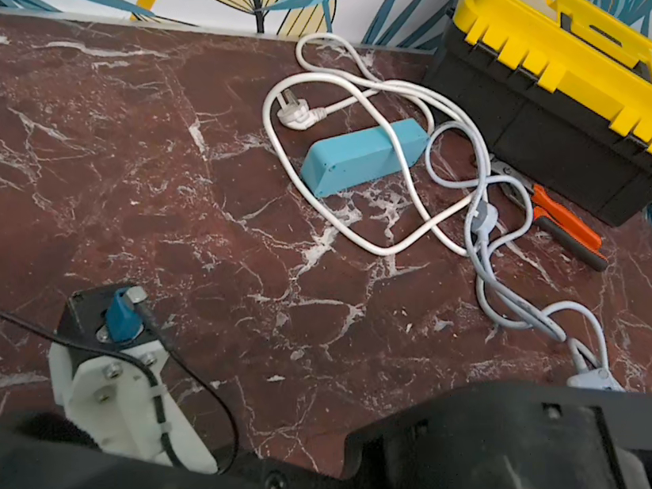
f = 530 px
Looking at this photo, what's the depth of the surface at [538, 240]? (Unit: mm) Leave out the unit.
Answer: 661
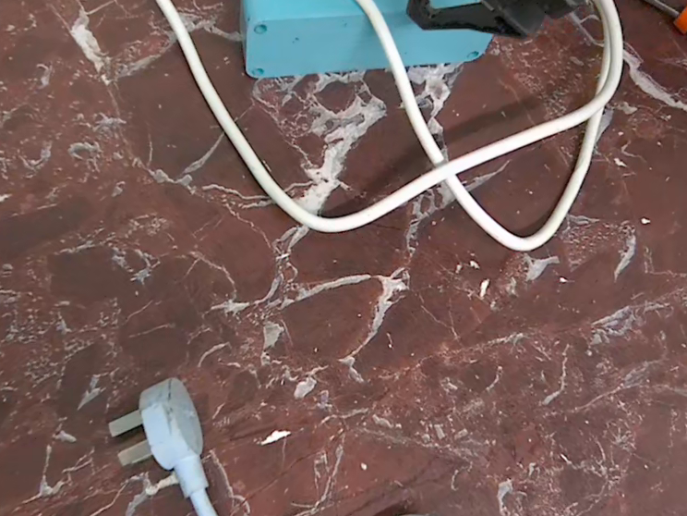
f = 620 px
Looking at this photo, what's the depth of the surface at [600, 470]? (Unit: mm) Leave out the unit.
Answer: 343
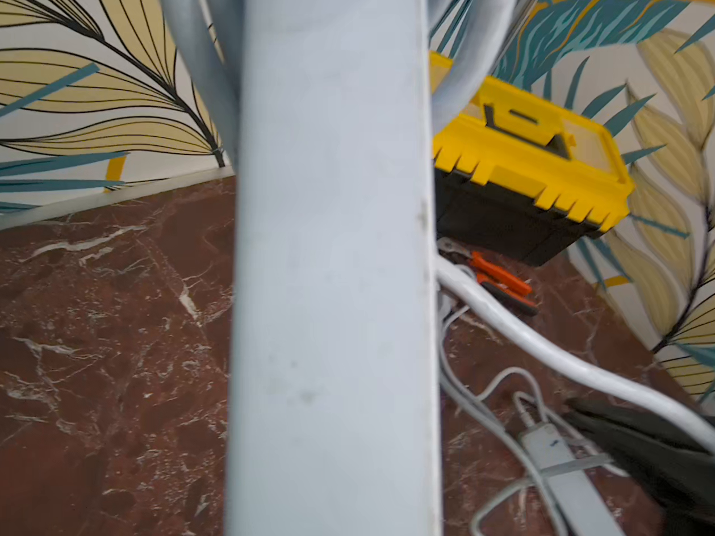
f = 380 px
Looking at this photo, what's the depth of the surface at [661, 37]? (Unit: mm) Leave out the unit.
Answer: 609
